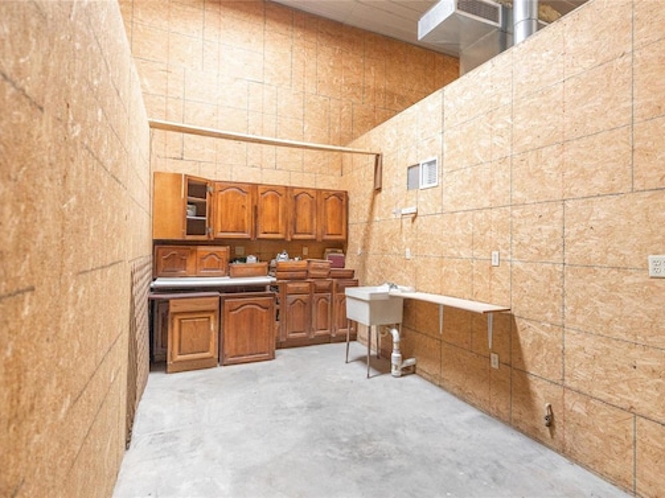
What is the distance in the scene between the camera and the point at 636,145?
1907 mm

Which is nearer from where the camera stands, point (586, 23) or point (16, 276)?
point (16, 276)

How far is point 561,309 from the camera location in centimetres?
229

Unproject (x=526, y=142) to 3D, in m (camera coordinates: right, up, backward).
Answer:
(1.37, 0.75, -2.55)

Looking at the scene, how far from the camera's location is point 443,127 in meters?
3.38

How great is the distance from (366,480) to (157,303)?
2916 mm

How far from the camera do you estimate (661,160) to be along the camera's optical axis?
70.9 inches

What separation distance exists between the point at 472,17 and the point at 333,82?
2496 mm

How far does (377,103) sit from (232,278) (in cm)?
360

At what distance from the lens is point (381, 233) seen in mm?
4486

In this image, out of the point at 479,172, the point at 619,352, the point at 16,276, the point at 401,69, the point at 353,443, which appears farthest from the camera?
the point at 401,69

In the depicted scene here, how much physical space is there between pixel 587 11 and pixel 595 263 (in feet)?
4.97

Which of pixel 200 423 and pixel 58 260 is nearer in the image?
pixel 58 260

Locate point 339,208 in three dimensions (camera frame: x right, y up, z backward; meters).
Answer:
(0.10, 0.59, -5.32)

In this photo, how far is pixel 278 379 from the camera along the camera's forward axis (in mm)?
3654

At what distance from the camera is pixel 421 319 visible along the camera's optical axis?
12.1ft

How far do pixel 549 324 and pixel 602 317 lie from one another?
35 centimetres

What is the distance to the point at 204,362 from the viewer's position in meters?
3.96

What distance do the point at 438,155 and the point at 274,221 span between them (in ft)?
7.80

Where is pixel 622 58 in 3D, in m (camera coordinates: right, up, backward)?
(1.60, 1.05, -1.97)

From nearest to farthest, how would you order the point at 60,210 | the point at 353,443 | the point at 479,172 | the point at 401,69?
the point at 60,210 → the point at 353,443 → the point at 479,172 → the point at 401,69

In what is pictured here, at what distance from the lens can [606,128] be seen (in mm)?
2050

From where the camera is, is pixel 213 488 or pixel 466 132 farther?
pixel 466 132
